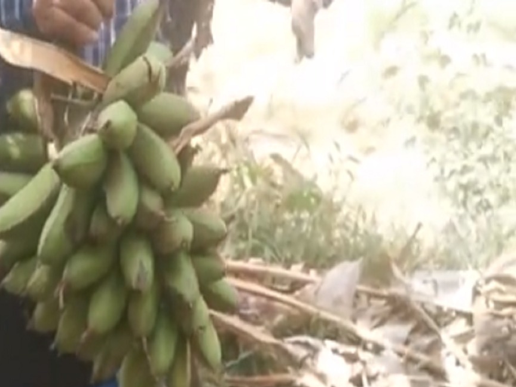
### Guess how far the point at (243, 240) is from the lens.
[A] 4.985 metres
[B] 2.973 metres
B

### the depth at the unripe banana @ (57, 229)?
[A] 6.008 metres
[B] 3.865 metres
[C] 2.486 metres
C

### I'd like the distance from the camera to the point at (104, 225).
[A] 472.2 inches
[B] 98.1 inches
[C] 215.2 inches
B

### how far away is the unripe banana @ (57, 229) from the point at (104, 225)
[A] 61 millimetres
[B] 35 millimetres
A

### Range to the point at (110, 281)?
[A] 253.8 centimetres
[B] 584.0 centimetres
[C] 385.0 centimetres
A

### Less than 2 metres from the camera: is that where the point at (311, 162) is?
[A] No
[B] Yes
A

